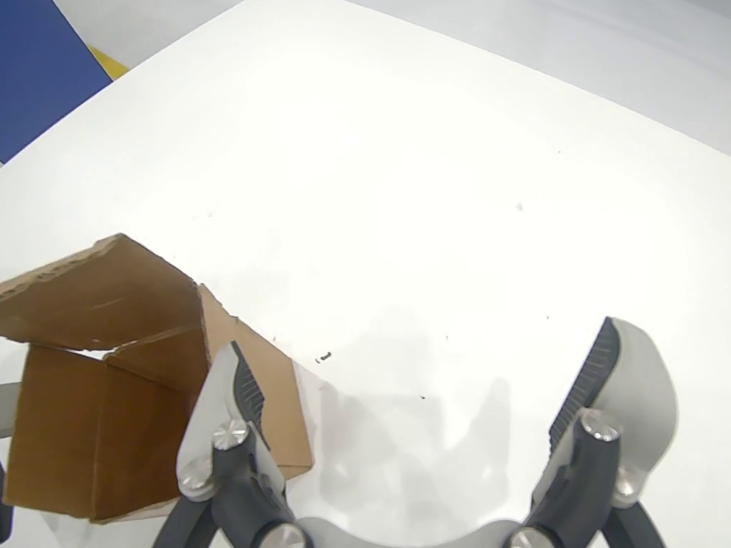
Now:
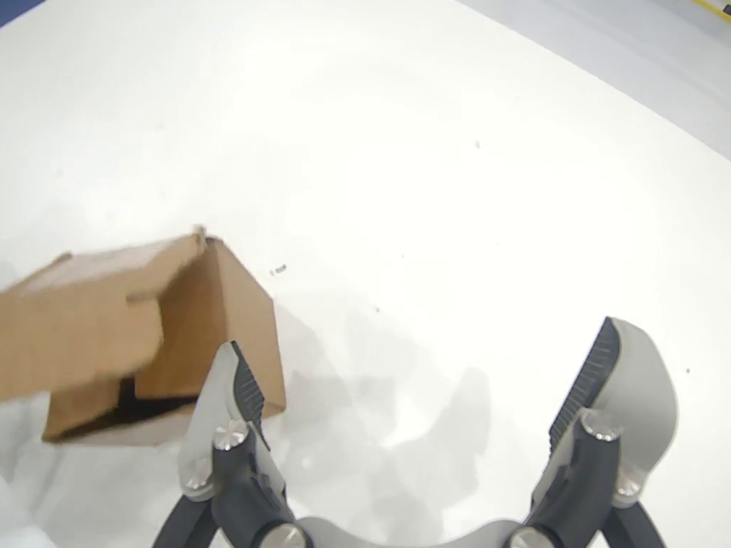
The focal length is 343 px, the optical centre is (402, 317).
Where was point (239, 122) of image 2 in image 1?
[279, 202]
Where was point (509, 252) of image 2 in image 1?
[558, 322]
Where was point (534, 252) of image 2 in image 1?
[586, 320]
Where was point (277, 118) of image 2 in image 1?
[315, 195]
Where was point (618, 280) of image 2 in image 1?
[684, 348]
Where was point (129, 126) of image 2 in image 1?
[179, 214]
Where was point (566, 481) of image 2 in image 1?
on the gripper
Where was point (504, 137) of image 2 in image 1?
[545, 193]
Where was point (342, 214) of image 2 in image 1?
[381, 292]
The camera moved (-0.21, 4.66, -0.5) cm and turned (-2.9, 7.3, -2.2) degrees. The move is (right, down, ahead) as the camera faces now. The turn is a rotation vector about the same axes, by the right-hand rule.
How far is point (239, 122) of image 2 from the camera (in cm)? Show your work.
Same point in image 1: (279, 202)
Lens distortion: too large to triangulate
Depth ≈ 29.1 cm
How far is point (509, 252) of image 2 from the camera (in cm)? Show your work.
Same point in image 1: (558, 322)
Lens distortion: small
Corrected for the turn = (558, 322) rotated by (2.9, -7.3, 2.2) degrees = (508, 310)
Shift in y = 310 − 252 = 58 px
Pixels from centre = 310 − 317 = -7 px
Depth = (focal length × move down − pixels from centre × move ahead) / shift = (343 × 4.66 − (-7) × (-0.5)) / 58 = (1598.38 − 3.5) / 58 = 1594.88 / 58 = 27.5 cm
